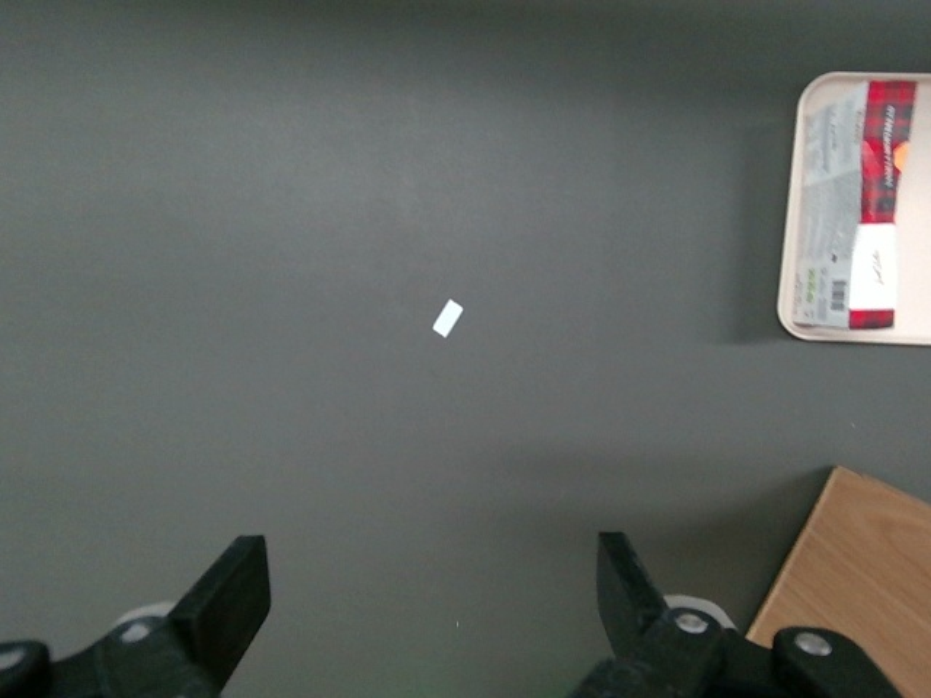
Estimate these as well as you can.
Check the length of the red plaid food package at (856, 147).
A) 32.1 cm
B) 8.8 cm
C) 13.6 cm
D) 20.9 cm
D

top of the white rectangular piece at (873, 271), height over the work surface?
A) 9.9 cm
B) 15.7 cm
A

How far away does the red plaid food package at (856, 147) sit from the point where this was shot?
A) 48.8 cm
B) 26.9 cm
A

